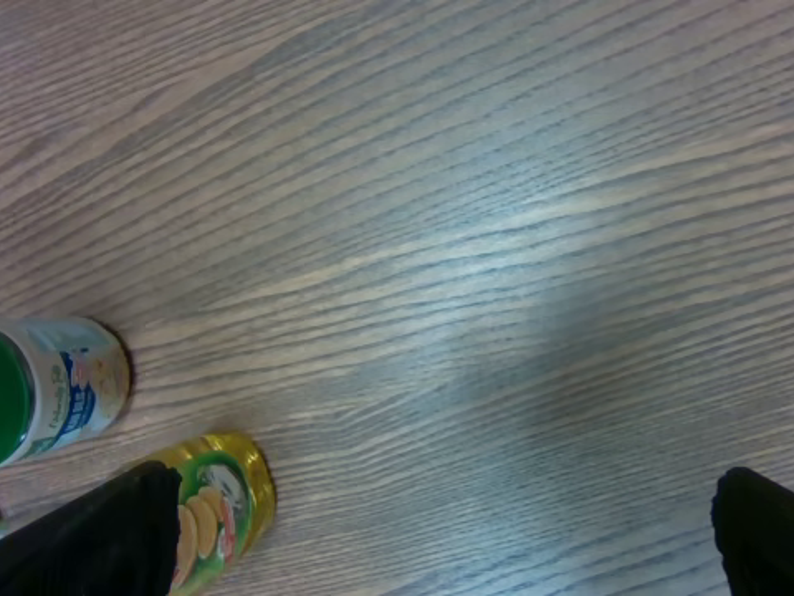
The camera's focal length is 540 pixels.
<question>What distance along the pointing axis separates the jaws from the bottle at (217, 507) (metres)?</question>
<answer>0.104 m</answer>
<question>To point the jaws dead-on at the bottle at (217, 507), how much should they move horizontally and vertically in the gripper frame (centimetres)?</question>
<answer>Left by 10.8 cm, down by 11.3 cm</answer>
